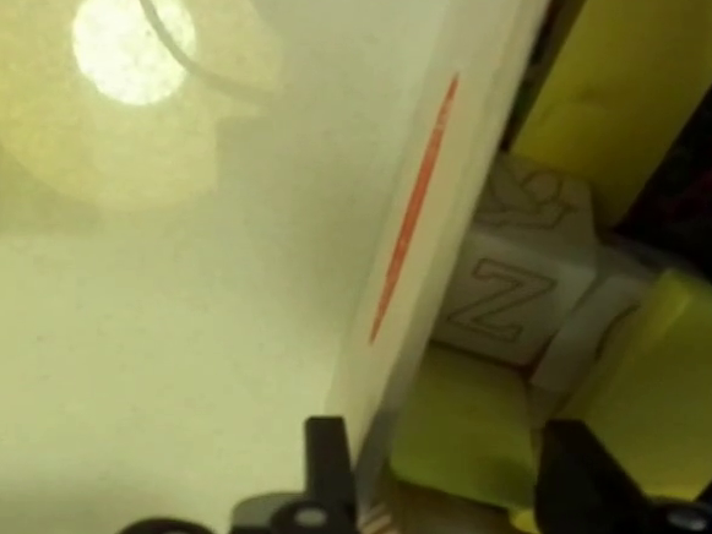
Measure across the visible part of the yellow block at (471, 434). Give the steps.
Actual size ≈ 2.8 cm
Edge pixels: (455, 495), (491, 363)
Apparent size = √((491 - 455)² + (495 - 363)²) = 137 px
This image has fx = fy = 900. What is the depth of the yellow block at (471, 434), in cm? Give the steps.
Depth = focal length · actual size / apparent size = 900 · 2.8 / 137 = 18.4 cm
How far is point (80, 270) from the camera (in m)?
0.217
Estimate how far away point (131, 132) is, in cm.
20.1
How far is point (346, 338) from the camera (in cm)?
22.2
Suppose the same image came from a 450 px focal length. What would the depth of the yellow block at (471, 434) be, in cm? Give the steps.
Depth = focal length · actual size / apparent size = 450 · 2.8 / 137 = 9.2 cm
